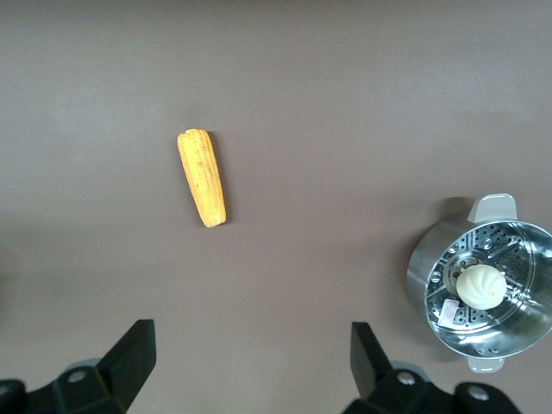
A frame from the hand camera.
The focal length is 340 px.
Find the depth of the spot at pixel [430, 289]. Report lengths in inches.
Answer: About 23.5 inches
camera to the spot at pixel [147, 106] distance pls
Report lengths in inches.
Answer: About 21.0 inches
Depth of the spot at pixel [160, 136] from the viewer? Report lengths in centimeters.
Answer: About 54.2 centimeters
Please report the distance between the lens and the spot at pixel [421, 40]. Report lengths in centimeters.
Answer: About 52.3 centimeters
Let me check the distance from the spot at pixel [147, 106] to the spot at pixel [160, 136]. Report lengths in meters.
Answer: About 0.051 meters
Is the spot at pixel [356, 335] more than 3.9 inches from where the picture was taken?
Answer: Yes
